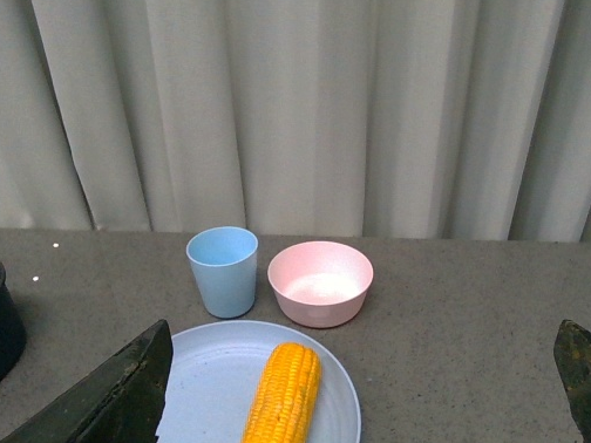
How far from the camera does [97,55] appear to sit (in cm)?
57.2

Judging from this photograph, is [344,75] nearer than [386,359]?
No

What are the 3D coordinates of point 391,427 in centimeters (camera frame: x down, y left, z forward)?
(18.3, -8.5, 40.7)

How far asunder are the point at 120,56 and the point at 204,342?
373 millimetres

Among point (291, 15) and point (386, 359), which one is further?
point (291, 15)

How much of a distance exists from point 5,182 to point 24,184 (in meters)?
0.039

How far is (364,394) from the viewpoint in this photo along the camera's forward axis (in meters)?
0.439

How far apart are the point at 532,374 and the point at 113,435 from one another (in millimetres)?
476

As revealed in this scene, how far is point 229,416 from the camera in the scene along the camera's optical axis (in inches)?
16.52

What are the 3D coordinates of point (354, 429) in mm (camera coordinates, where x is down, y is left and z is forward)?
(171, -49, 379)

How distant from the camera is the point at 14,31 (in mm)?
572

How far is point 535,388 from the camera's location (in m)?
0.437

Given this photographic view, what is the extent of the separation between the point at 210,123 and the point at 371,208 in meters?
0.261

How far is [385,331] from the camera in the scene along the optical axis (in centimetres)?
51.4

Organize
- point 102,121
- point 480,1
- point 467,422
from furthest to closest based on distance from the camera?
point 102,121 > point 480,1 > point 467,422

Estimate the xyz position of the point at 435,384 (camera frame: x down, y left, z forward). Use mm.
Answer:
(159, -136, 445)

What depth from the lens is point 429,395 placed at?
435 millimetres

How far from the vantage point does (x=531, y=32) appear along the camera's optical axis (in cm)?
53.1

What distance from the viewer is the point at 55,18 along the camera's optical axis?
535mm

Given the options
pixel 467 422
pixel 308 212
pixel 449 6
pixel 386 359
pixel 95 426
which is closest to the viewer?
pixel 95 426

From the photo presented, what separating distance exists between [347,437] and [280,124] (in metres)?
0.390

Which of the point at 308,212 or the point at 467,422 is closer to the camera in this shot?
the point at 467,422

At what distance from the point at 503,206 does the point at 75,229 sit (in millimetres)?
636
